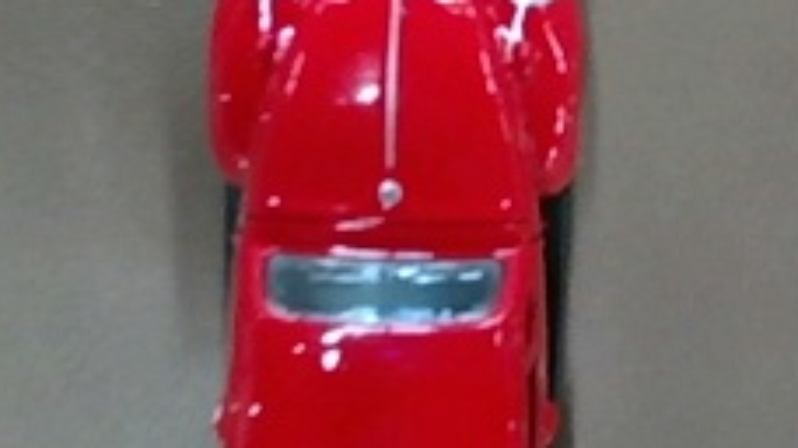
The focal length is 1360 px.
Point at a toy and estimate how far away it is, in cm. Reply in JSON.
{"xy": [400, 64], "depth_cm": 15.7}
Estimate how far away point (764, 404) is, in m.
0.192
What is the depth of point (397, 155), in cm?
15.6
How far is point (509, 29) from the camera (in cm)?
16.3
